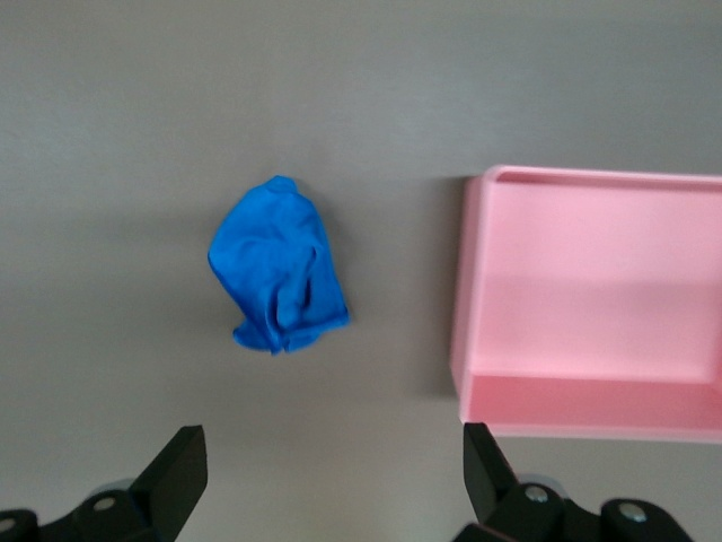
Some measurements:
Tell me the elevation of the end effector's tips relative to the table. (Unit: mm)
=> 312 mm.
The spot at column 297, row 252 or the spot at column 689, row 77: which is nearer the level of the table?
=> The spot at column 689, row 77.
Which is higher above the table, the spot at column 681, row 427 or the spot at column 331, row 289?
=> The spot at column 681, row 427.
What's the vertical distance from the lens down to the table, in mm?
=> 457 mm.
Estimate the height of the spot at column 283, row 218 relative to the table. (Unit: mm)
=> 27 mm.
